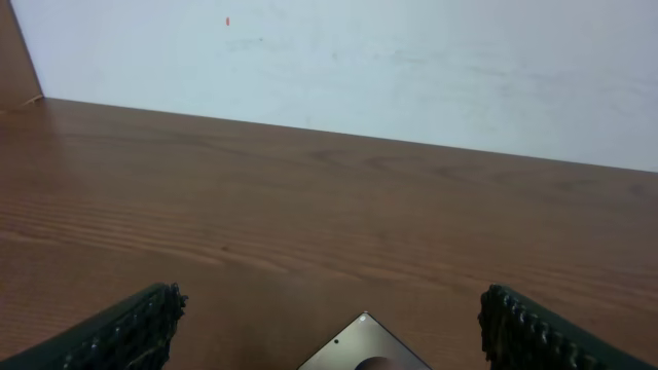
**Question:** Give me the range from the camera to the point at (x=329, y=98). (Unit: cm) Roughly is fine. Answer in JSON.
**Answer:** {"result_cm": 58}

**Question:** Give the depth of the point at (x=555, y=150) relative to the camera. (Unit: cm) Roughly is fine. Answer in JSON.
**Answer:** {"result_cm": 62}

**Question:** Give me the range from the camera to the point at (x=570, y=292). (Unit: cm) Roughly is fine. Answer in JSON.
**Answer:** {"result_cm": 33}

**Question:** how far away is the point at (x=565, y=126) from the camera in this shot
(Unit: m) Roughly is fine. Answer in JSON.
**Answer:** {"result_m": 0.60}

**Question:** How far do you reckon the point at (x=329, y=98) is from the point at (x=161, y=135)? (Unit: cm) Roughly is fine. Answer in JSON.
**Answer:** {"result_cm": 28}

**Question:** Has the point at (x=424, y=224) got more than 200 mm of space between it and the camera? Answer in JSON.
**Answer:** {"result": true}

